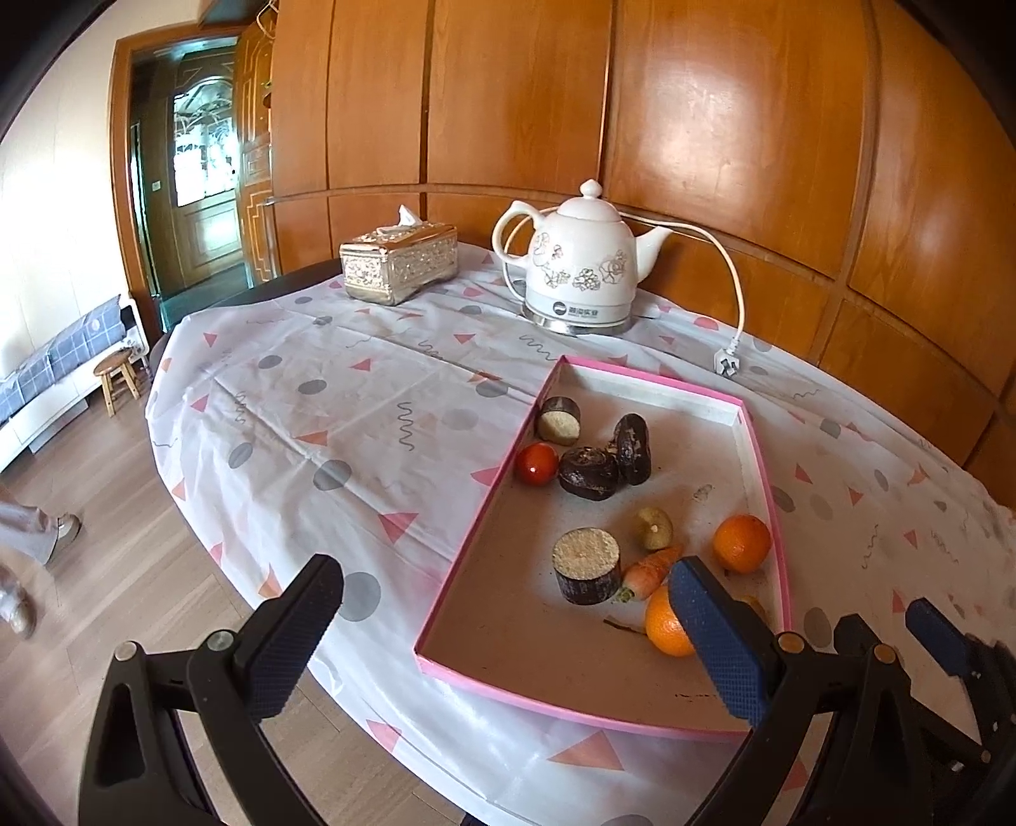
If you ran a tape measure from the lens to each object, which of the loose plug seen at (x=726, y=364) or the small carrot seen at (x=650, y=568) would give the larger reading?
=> the loose plug
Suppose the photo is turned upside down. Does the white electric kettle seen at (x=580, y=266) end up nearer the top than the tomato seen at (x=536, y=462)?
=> no
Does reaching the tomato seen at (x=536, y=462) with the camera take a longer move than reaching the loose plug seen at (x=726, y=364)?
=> no
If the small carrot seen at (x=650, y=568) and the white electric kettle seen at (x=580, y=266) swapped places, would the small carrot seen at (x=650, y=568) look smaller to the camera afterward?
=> yes
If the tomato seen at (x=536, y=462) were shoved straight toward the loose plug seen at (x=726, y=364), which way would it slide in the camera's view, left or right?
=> right
